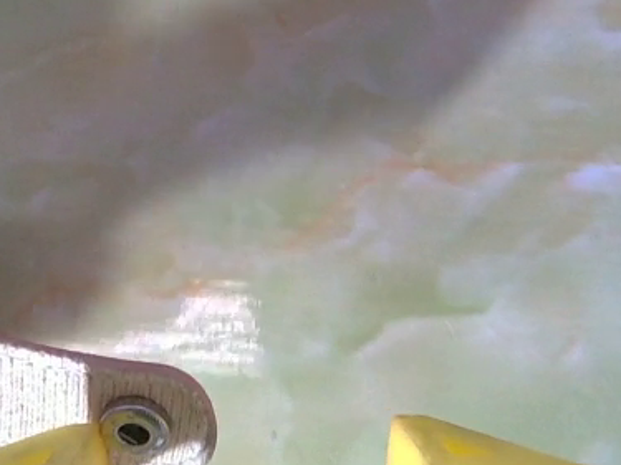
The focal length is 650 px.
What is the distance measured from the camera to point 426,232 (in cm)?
11.6

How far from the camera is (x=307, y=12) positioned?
97 millimetres

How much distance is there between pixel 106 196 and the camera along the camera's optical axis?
0.101 metres

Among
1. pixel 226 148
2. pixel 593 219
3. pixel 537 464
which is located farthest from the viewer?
pixel 593 219

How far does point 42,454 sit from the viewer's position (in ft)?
0.258

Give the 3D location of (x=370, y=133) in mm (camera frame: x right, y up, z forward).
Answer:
(10, 16, 107)

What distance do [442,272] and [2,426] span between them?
3.19 inches

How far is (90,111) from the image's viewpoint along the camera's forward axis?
9.5 centimetres

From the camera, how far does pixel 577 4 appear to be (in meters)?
0.107

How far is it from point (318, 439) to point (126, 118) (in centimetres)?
7.2

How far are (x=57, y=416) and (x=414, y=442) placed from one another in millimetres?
59

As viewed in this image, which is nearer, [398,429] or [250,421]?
[398,429]

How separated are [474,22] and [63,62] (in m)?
0.064

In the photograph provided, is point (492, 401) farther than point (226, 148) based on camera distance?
Yes

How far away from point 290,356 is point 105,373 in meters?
0.034

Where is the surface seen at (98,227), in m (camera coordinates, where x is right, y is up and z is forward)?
(-0.035, 0.001, 0.102)

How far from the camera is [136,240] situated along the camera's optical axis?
10.5 centimetres

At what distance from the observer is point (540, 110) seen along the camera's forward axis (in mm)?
112

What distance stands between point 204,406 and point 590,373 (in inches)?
3.05

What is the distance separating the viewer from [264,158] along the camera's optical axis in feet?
0.342

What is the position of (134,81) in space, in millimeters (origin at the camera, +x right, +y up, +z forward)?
(-27, 23, 95)

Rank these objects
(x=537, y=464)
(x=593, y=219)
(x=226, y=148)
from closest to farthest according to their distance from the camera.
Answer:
(x=537, y=464), (x=226, y=148), (x=593, y=219)

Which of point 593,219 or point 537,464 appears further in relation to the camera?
point 593,219
